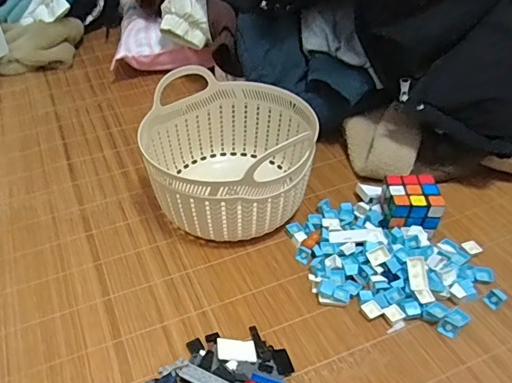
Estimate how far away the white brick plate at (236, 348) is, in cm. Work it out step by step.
Edge pixels: (216, 349), (256, 351)
Real span ≈ 4.2 cm
Apparent span = √((256 - 216)² + (351 - 349)²) = 40 px
Focal length ≈ 450 px
Depth = focal length · real span / apparent span = 450 · 4.2 / 40 = 47.2 cm
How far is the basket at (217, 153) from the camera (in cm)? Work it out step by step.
Edge pixels: (136, 138), (317, 138)
Real span ≈ 24.6 cm
Apparent span = 317 - 136 = 181 px
Depth = focal length · real span / apparent span = 450 · 24.6 / 181 = 61.2 cm
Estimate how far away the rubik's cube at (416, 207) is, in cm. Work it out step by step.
Edge pixels: (380, 203), (445, 203)
Real span ≈ 8.4 cm
Apparent span = 445 - 380 = 65 px
Depth = focal length · real span / apparent span = 450 · 8.4 / 65 = 58.2 cm
